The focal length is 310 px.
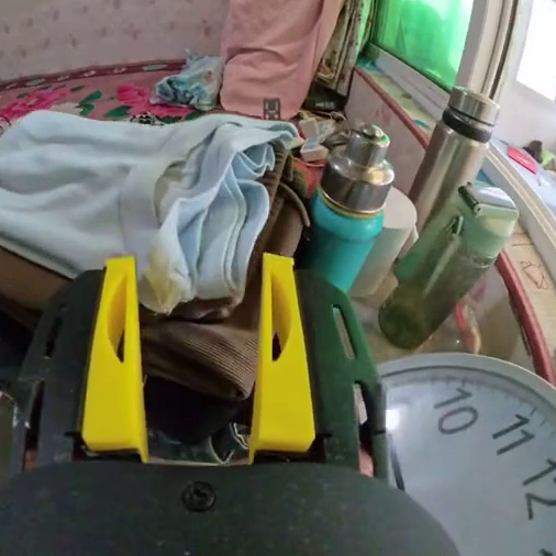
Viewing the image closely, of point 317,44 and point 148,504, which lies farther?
point 317,44

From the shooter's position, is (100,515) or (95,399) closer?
(100,515)

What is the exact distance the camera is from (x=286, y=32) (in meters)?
1.178

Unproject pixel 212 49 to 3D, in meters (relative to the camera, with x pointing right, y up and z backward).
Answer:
(-0.421, 1.824, -2.023)

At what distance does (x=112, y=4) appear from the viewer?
5.240ft

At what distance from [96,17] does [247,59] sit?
1.669 m

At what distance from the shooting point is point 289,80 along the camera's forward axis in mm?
1319

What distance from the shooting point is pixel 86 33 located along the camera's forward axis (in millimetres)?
1691

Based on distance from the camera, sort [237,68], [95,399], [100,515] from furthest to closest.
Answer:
[237,68] → [95,399] → [100,515]

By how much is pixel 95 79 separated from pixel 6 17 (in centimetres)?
135.5

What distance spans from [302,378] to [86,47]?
301.2 centimetres

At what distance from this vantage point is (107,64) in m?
1.930

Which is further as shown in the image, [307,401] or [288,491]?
[307,401]

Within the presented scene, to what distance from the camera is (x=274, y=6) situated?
3.603 ft

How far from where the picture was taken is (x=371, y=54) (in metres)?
1.275

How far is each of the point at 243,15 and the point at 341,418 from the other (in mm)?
1677

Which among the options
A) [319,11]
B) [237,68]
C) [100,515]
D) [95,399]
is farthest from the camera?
[237,68]

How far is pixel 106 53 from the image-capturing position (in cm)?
186.2

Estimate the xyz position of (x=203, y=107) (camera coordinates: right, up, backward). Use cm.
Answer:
(-32.5, 83.2, -132.5)

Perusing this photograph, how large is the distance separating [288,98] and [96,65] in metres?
1.910

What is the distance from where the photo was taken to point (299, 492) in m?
0.050

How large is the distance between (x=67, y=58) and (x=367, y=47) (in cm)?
239.5

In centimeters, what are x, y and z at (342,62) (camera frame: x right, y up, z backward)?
(36.3, 99.6, -125.9)
